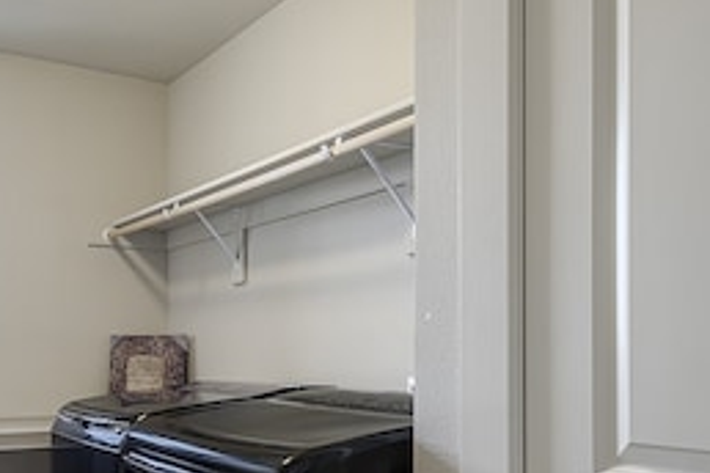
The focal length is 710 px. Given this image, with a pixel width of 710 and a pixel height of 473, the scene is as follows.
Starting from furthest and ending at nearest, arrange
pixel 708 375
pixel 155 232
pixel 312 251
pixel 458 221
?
pixel 155 232, pixel 312 251, pixel 458 221, pixel 708 375

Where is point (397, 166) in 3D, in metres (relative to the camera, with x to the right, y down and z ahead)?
(0.09, -0.18, 2.18)

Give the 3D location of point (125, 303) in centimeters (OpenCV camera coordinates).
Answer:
(-107, 31, 312)

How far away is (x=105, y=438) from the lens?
64.6 inches

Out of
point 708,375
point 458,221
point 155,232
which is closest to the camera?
point 708,375

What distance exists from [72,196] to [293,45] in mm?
1180

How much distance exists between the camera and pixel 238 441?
1210mm

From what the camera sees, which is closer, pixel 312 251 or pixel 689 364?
pixel 689 364

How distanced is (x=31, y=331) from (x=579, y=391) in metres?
2.51

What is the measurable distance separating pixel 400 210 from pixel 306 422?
0.94 metres

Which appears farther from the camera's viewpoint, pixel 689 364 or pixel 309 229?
pixel 309 229

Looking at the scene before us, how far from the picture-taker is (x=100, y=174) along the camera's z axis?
3.16m

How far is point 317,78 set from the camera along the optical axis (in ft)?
8.48

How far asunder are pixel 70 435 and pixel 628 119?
1.58 m

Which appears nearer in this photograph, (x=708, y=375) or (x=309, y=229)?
(x=708, y=375)

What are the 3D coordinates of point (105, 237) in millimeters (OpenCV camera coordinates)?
(-1141, 5, 3084)

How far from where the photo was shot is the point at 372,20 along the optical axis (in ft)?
7.91

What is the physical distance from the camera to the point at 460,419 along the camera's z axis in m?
1.10

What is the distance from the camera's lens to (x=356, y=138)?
6.41 ft

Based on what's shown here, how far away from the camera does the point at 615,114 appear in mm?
1029

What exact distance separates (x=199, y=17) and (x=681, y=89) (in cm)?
220

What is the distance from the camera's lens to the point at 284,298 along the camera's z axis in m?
2.56

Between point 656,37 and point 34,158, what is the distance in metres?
2.63
